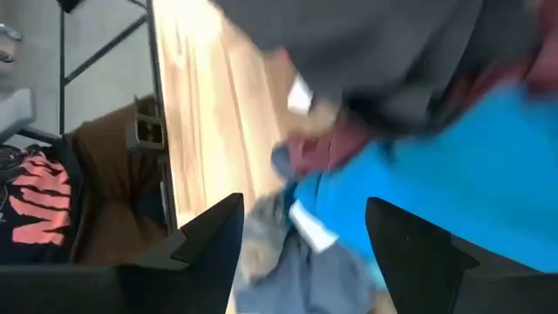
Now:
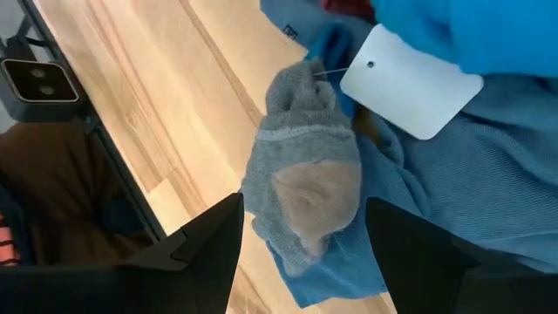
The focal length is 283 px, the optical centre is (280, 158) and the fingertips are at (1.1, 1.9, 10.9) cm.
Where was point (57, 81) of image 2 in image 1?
[156, 134]
